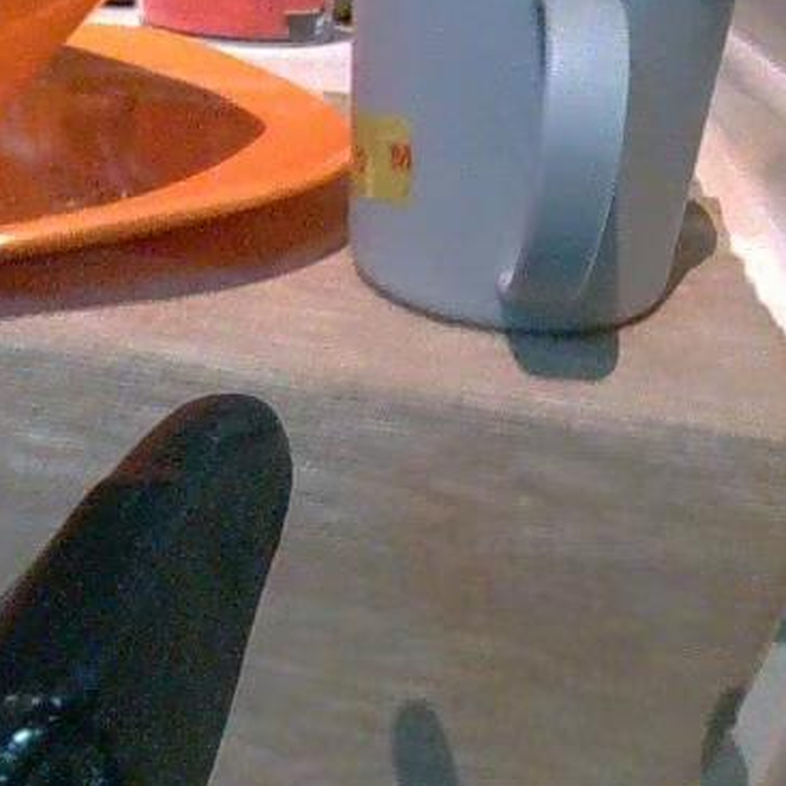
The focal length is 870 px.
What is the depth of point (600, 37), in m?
0.132
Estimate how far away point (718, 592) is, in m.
0.179
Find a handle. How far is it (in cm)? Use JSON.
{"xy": [583, 16], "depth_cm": 13.4}
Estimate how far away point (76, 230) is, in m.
0.157
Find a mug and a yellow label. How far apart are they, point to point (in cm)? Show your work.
Mug: at (497, 129), depth ≈ 15.6 cm
Yellow label: at (382, 140), depth ≈ 17.2 cm
Gap in the image plane ≈ 2.3 cm
Depth gap = 17.2 - 15.6 = 1.6 cm
Straight-line distance = √(gap in the image plane² + depth gap²) = √(2.3² + 1.6²) = 2.8 cm
